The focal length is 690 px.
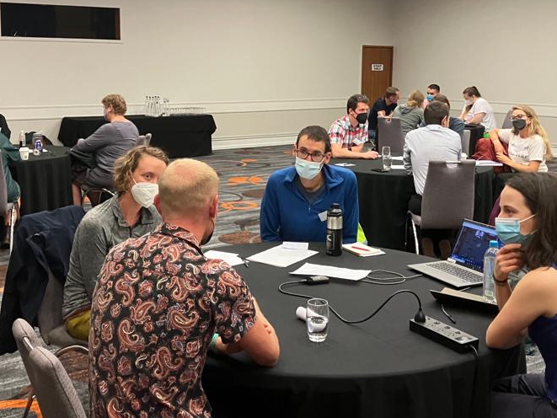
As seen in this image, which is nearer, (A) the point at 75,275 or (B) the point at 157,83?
(A) the point at 75,275

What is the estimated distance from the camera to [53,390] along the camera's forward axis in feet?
5.50

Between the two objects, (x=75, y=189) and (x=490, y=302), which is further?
(x=75, y=189)

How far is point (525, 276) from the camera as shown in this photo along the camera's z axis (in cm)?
212

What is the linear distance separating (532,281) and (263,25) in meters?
12.3

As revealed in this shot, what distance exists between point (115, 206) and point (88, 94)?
368 inches

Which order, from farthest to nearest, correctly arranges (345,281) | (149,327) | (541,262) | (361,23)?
(361,23), (345,281), (541,262), (149,327)

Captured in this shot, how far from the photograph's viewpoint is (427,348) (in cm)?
218

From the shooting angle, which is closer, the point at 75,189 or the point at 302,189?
the point at 302,189

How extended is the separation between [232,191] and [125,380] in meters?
7.05

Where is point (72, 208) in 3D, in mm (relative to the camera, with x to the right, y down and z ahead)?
(-963, -3, 3221)

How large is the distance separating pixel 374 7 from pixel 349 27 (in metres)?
0.92

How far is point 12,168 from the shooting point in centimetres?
618

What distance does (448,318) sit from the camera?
245cm

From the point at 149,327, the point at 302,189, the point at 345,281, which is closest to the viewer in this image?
the point at 149,327

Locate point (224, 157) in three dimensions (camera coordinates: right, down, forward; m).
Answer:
(-0.97, -0.93, 12.33)

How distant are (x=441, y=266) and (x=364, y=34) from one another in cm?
1318

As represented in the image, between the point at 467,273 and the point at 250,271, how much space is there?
0.89 meters

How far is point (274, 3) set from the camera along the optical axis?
1380cm

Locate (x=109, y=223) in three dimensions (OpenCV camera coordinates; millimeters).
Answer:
(-721, 62, 2962)

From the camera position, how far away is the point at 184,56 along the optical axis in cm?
1282

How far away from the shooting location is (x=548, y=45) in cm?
1276

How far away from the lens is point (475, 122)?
1070 cm
